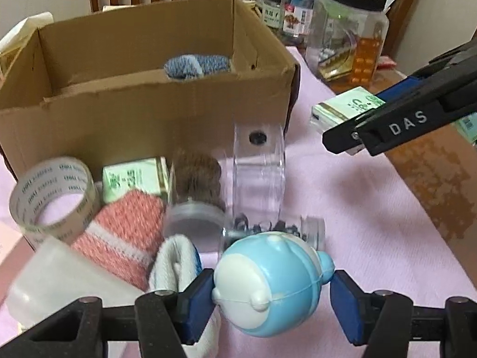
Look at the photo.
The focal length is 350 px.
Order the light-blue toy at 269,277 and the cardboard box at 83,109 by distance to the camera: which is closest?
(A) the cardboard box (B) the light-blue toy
(B) the light-blue toy
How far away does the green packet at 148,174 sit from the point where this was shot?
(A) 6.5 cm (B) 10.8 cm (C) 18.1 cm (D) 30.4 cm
(D) 30.4 cm
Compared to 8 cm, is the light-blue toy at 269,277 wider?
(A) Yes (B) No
(B) No
